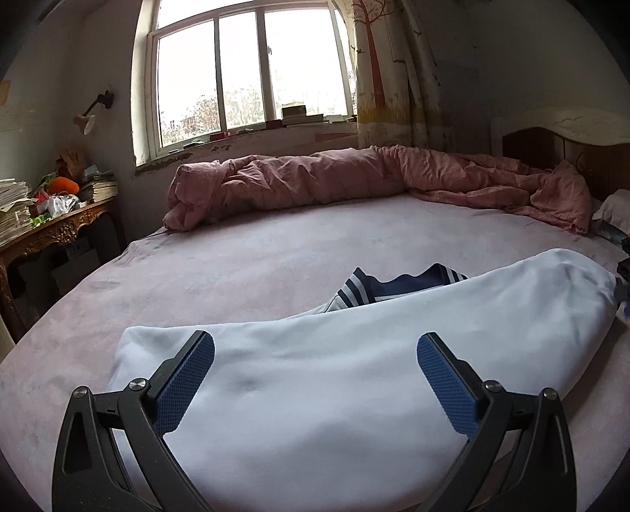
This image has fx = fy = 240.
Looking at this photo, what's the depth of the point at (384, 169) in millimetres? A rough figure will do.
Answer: 899
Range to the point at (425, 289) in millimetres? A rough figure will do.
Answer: 288
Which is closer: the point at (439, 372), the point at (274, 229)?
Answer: point at (439, 372)
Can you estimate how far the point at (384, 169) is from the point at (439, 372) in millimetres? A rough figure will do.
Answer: 949
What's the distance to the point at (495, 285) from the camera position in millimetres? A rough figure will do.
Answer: 217
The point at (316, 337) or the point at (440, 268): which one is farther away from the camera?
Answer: point at (440, 268)
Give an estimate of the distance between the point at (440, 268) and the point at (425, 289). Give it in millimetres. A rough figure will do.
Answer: 42
